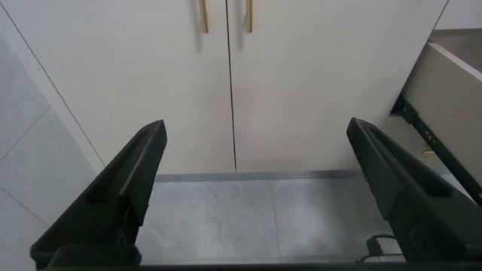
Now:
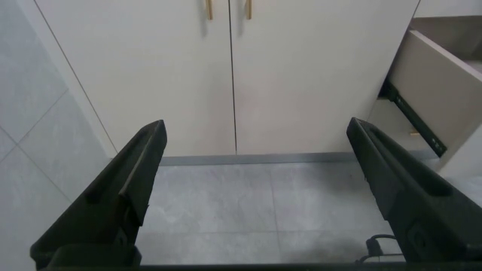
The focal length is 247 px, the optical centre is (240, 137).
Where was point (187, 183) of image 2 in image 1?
[183, 201]
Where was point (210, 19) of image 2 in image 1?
[205, 31]
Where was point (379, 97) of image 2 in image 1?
[393, 113]
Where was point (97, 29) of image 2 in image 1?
[79, 42]
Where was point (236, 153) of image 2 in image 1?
[235, 170]
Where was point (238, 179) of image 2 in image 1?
[237, 197]
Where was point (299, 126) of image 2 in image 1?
[304, 143]
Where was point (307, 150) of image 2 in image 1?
[312, 167]
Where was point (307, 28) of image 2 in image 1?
[315, 41]
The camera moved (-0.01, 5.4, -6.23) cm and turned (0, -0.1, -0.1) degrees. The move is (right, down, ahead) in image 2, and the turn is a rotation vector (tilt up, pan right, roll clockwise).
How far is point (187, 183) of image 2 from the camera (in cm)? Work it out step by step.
In image 1: (183, 201)
Lens distortion: small
Without the rotation = (183, 201) rotated by (0, 0.1, 0.1) degrees = (183, 201)
Disparity in y = 201 − 183 = 18 px
Pixels from centre = 201 − 137 = 64 px
Depth = (focal length × move down − pixels from centre × move ahead) / disparity = (247 × 5.4 − 64 × (-6.23)) / 18 = (1333.8 − (-398.72)) / 18 = 1732.52 / 18 = 96.3 cm
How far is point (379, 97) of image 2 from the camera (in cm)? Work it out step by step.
In image 1: (393, 113)
Lens distortion: small
Without the rotation = (393, 113) rotated by (0, 0.1, 0.1) degrees = (394, 113)
Disparity in y = 113 − 97 = 16 px
Pixels from centre = 113 − 137 = -24 px
Depth = (focal length × move down − pixels from centre × move ahead) / disparity = (247 × 5.4 − (-24) × (-6.23)) / 16 = (1333.8 − 149.52) / 16 = 1184.28 / 16 = 74.0 cm
